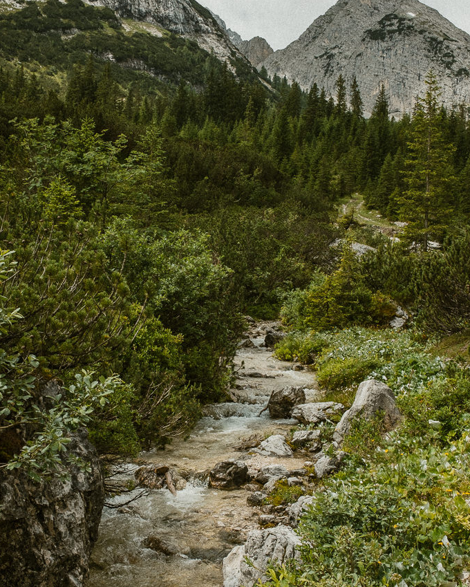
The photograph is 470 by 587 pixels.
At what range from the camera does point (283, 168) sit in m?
55.3

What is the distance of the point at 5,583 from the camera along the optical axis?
3.88m

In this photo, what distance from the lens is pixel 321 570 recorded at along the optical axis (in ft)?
11.8

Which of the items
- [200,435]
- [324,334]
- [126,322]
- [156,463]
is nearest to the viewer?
[126,322]

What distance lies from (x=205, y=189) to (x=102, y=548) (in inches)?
1221

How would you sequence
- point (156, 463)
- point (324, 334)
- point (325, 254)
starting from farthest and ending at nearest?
point (325, 254)
point (324, 334)
point (156, 463)

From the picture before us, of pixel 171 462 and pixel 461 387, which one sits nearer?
pixel 461 387

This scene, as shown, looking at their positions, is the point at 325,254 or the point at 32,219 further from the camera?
the point at 325,254

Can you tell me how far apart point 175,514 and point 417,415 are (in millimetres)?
3772

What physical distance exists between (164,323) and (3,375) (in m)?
7.45

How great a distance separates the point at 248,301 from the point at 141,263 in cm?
1172

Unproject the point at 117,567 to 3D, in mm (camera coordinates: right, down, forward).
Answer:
(-1347, 3143, 5088)

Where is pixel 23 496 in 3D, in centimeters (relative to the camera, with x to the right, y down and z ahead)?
(-194, 186, 405)

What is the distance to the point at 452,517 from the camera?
379 centimetres

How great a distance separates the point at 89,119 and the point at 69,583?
2195 cm

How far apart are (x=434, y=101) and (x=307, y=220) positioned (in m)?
11.7

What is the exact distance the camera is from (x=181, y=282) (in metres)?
10.9

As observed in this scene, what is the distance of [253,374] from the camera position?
13868 millimetres

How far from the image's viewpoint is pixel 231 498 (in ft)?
22.2

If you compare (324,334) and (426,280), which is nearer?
(426,280)

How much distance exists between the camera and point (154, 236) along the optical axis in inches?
515

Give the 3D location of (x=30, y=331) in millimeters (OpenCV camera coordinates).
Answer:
(-1920, 356, 4138)

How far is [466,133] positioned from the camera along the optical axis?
69176 mm
